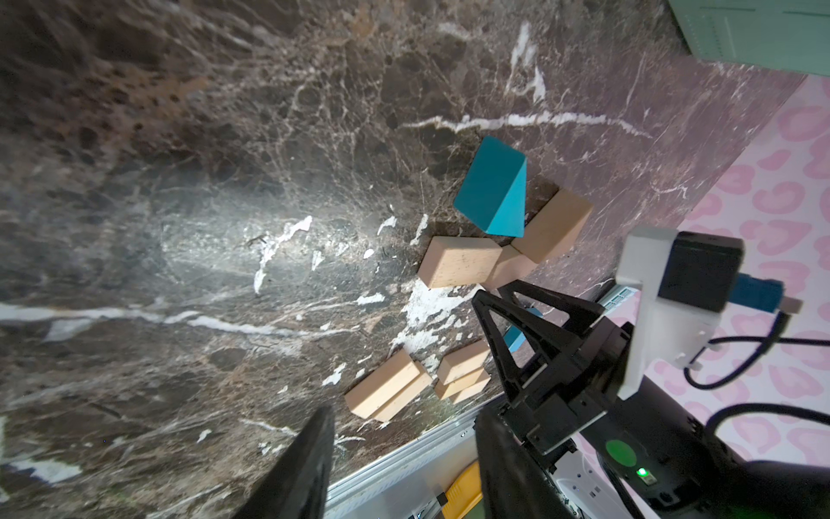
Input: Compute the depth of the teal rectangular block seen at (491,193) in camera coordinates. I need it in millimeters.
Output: About 152 mm
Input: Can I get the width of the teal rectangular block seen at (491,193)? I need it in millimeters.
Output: About 34 mm
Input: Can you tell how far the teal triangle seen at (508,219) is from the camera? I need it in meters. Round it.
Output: About 0.16 m
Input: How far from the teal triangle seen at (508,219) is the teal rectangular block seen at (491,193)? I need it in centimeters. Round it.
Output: About 2 cm
